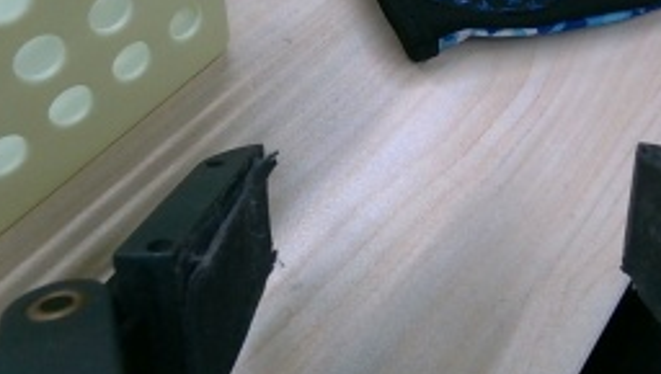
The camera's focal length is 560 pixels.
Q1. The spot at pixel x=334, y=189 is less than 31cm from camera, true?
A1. Yep.

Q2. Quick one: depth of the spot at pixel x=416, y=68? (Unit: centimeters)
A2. Roughly 15.2cm from the viewpoint.

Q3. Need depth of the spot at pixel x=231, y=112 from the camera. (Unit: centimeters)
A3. 14.5cm or so.

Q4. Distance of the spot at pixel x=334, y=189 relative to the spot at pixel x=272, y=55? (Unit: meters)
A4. Best guess: 0.044m.

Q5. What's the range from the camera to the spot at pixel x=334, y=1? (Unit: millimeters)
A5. It's roughly 163mm from the lens.

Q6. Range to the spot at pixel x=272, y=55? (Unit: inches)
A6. 6.0in.

